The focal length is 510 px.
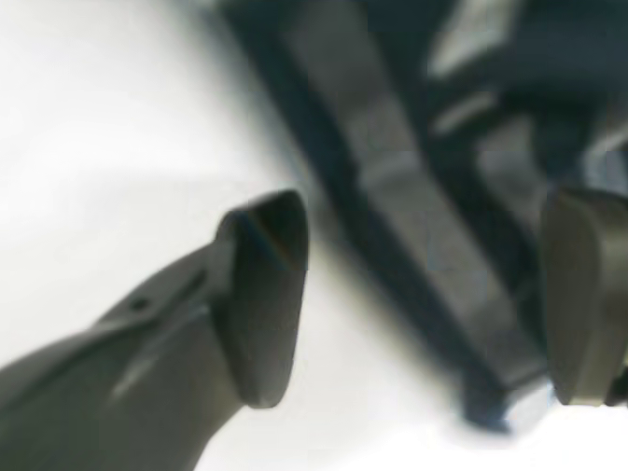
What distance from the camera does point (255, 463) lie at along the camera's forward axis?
0.132 metres

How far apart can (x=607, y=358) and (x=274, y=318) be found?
6.0cm

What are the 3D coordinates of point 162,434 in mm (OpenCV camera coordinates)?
(-21, 29, 80)

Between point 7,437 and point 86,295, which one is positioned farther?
point 86,295

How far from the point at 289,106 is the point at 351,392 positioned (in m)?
0.073

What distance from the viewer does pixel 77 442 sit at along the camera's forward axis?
68 millimetres

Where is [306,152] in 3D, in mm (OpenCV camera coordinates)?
(-1, -19, 120)

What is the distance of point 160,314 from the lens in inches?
3.19

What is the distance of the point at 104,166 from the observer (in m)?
0.121

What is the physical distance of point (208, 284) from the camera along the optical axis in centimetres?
8.8

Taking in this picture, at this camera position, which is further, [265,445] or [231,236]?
[265,445]

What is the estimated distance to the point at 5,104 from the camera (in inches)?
4.65

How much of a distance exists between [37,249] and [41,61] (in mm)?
38

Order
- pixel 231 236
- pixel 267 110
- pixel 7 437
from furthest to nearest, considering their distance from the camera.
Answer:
pixel 267 110 → pixel 231 236 → pixel 7 437

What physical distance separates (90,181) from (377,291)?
0.221 ft

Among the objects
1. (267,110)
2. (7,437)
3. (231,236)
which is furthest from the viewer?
(267,110)

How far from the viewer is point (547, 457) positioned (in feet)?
0.452

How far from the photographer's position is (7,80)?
118 millimetres

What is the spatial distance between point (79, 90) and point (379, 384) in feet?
0.312

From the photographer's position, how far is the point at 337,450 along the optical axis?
133mm

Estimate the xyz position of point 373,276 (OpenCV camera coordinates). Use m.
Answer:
(0.016, 0.011, 0.130)

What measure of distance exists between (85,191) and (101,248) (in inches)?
0.48

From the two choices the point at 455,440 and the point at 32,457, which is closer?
the point at 32,457
